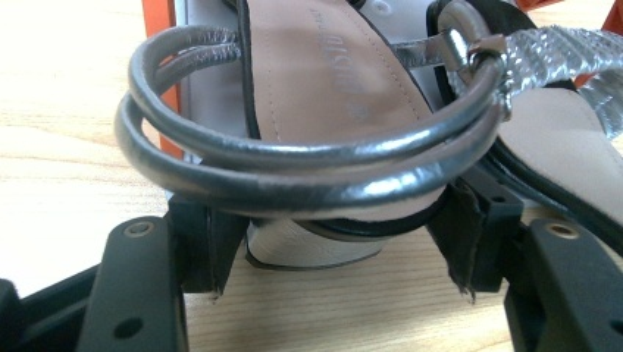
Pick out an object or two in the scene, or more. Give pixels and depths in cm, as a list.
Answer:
- double strap (294, 172): 5.2 cm

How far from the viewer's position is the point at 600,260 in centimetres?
6.1

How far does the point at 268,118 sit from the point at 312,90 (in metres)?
0.01

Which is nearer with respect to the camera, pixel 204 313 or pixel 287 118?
pixel 287 118

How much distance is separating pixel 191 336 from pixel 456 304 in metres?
0.10

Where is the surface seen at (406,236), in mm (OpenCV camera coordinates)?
(42, 27, 140)

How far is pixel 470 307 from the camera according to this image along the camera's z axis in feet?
0.44

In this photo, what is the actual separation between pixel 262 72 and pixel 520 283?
78 mm

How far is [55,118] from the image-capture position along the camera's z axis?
12.4cm

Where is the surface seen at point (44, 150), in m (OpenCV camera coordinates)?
(-0.099, -0.010, 0.118)

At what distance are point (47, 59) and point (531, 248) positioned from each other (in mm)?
182

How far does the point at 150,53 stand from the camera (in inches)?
2.93

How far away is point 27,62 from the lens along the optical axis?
0.428 feet

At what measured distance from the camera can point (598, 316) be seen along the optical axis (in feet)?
0.16

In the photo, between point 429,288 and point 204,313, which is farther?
point 429,288

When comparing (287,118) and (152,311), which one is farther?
(287,118)

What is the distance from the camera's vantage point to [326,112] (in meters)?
0.08

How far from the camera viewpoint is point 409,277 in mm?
132
